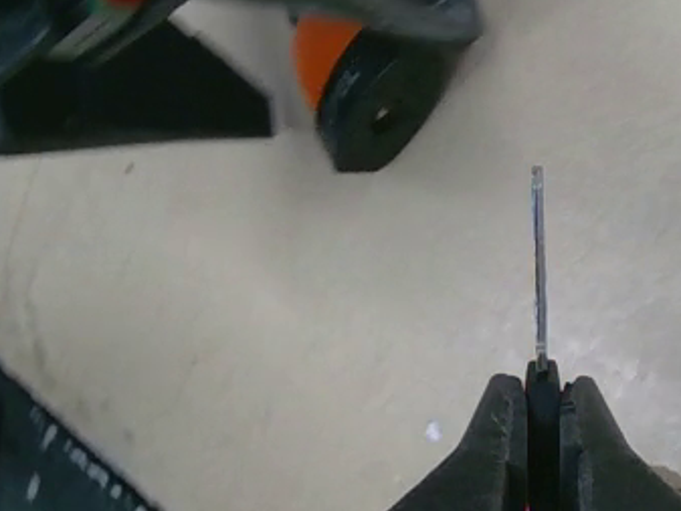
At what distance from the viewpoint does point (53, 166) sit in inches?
16.00

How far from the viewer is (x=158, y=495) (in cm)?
36.3

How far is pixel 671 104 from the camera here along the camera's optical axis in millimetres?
196

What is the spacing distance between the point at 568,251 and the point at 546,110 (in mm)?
37

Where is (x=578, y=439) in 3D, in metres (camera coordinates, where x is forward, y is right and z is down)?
(0.106, 0.030, 0.023)

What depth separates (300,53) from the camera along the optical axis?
0.839 ft

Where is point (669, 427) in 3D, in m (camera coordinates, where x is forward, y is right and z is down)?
(0.198, 0.078, 0.041)

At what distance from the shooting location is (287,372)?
0.992ft

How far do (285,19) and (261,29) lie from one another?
0.012 meters

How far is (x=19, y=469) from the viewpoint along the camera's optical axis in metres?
0.438

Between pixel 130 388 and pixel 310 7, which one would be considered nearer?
pixel 310 7

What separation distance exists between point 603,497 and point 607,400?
0.430ft

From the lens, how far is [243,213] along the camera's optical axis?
0.315 meters

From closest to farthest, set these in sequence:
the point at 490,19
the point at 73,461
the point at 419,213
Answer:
the point at 490,19, the point at 419,213, the point at 73,461

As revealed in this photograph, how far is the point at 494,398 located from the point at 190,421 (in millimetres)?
233

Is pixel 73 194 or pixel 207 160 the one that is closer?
pixel 207 160

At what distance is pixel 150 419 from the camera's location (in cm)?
36.4

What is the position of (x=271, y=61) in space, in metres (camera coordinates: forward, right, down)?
(0.300, -0.020, -0.062)

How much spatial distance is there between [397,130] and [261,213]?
73 mm

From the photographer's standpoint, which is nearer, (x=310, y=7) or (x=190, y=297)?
(x=310, y=7)

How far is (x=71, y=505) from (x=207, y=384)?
0.113m

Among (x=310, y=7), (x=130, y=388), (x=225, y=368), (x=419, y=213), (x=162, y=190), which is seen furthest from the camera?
(x=130, y=388)

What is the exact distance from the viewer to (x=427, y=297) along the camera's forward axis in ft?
0.836
